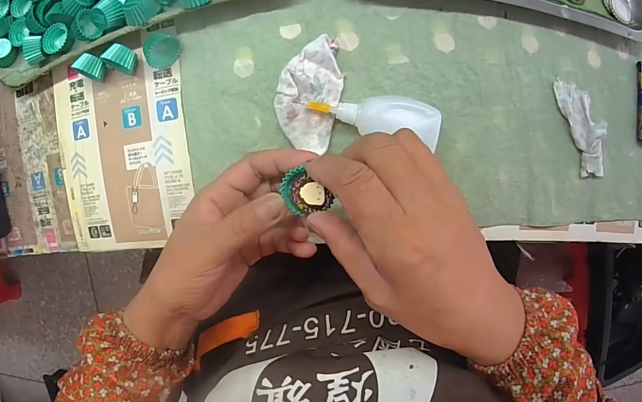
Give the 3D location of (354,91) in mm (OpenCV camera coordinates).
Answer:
(30, -88, 307)

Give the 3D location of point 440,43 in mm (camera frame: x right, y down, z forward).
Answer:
(105, -133, 298)

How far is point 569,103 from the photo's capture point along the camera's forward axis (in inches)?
11.39

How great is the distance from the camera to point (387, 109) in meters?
0.285

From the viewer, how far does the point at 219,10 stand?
29.8cm

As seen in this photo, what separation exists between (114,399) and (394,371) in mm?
232

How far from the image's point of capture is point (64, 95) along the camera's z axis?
31.3 cm

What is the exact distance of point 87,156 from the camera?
323mm

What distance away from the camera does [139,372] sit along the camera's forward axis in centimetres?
26.7

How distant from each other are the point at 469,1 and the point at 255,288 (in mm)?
346

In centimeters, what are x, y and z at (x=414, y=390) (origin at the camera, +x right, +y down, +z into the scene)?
(6.3, 11.2, 21.5)

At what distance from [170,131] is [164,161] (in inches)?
1.09

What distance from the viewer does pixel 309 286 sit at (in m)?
0.355

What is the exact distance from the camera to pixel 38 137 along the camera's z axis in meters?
0.323

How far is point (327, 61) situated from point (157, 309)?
0.746ft

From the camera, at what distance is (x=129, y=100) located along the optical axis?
31.3cm
